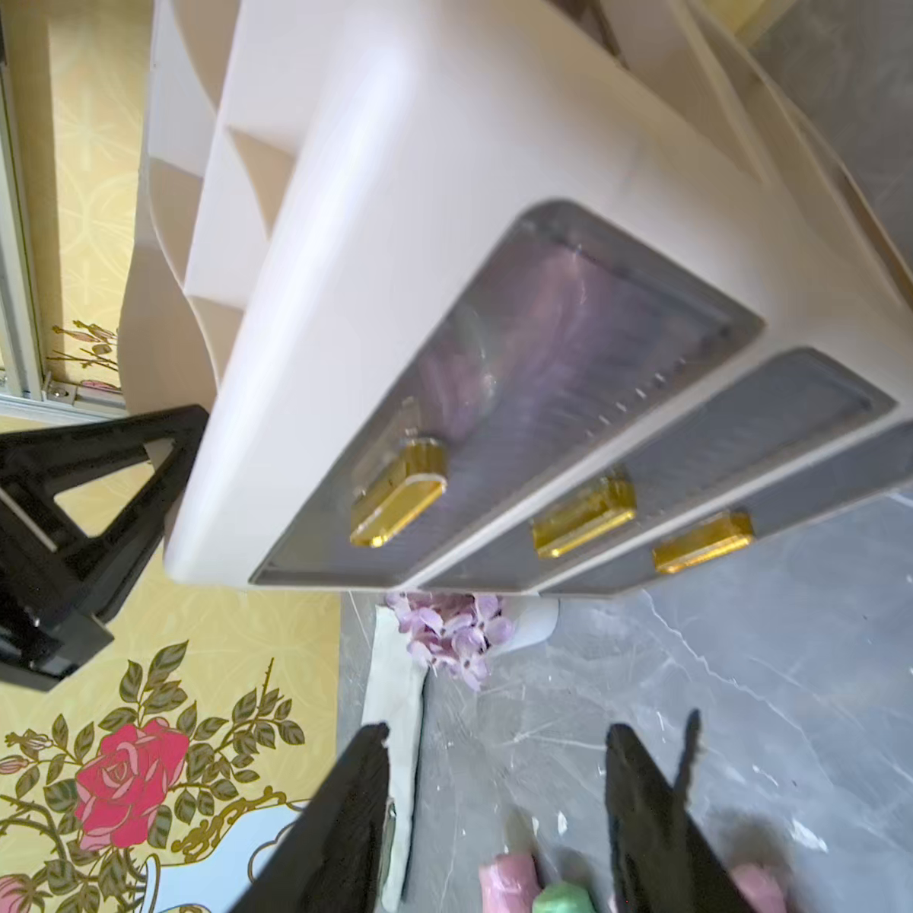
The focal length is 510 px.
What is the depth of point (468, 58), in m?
0.063
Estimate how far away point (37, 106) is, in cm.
36.6
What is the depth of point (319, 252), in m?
0.081
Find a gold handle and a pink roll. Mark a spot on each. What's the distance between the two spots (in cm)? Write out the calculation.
Gold handle: at (408, 486), depth ≈ 13.7 cm
Pink roll: at (509, 876), depth ≈ 34.2 cm
Gap in the image plane ≈ 25.5 cm
Depth gap = 34.2 - 13.7 = 20.5 cm
Distance = sqrt(gap in the image plane^2 + depth gap^2) = sqrt(25.5^2 + 20.5^2) = 32.7 cm
